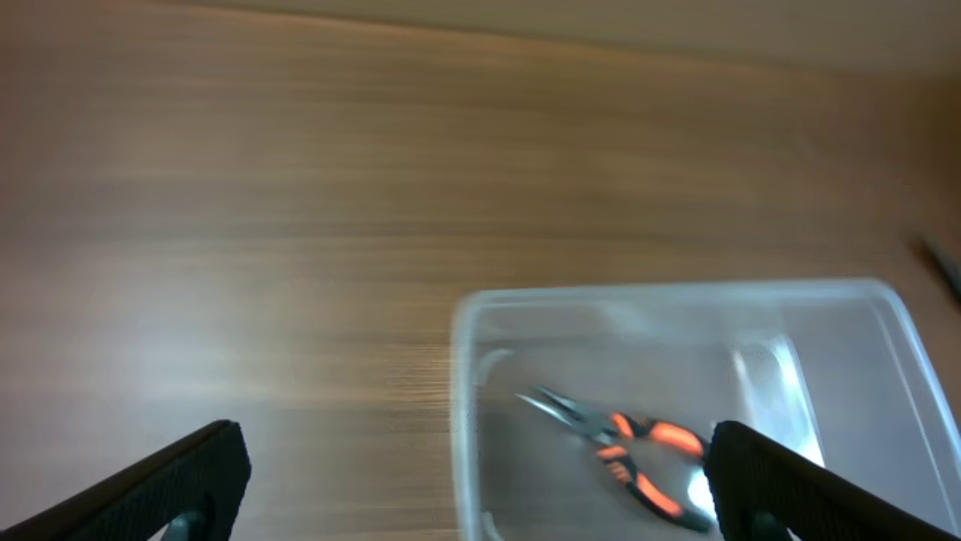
The pliers: left or right of the hand?
=> Right
How deep is the pliers relative to the fingertips, in the gripper's pointing direction?
=> 0.218 m
